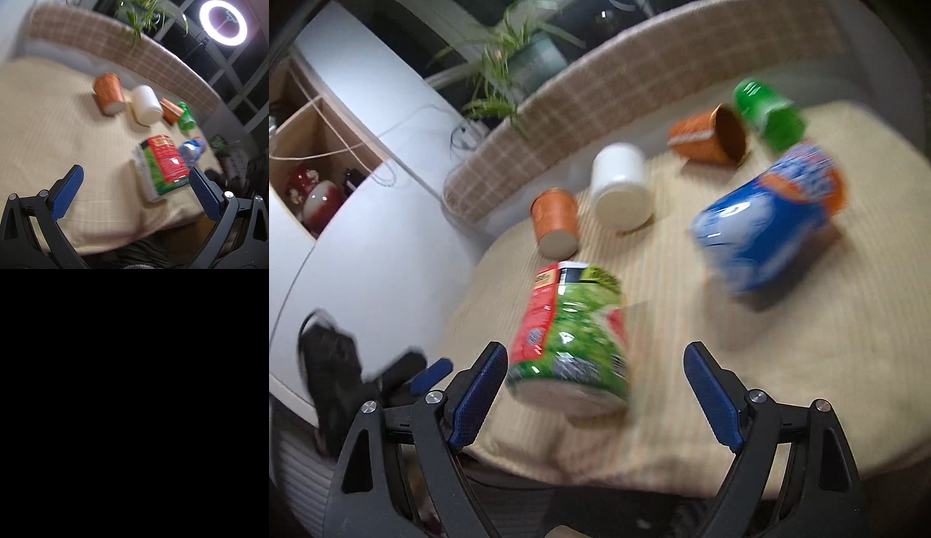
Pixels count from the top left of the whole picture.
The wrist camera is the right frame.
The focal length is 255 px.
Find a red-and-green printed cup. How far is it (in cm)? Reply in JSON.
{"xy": [570, 339], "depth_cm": 13.7}
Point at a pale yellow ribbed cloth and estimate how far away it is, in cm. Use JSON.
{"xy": [787, 330], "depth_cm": 12.7}
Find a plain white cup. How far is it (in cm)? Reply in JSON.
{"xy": [622, 191], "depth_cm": 24.1}
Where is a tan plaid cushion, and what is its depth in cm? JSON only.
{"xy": [600, 107], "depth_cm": 34.2}
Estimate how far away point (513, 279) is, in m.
0.399
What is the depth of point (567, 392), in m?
0.129
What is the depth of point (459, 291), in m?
0.585
